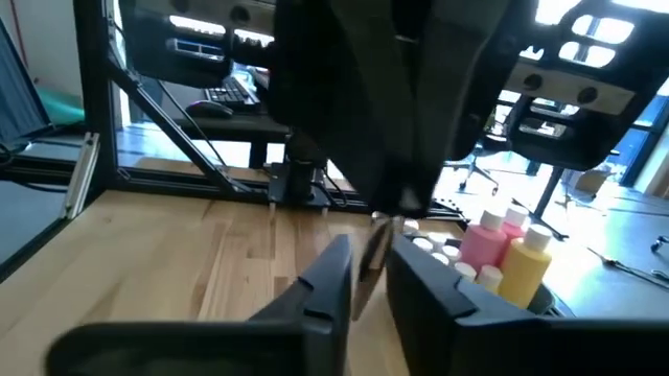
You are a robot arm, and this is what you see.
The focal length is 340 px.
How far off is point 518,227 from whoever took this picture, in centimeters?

45.7

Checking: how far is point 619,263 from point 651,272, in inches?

9.3

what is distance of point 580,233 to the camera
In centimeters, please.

302.0

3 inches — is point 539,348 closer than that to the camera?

yes

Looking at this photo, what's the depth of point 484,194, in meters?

3.387

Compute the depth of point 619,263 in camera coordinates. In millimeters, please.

2594

